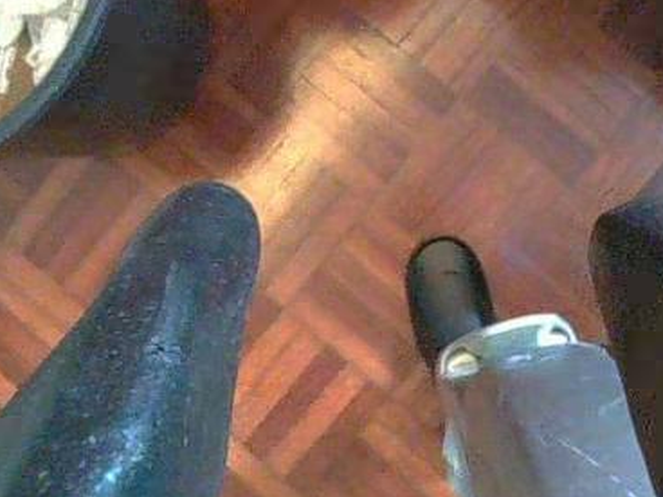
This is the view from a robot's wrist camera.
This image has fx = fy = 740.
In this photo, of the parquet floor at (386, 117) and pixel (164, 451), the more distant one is the parquet floor at (386, 117).
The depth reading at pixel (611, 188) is 63.0 centimetres.
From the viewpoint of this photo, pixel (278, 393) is 67.9 centimetres away.
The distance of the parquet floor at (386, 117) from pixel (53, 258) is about 33.5 centimetres.
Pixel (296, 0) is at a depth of 64.3 centimetres.
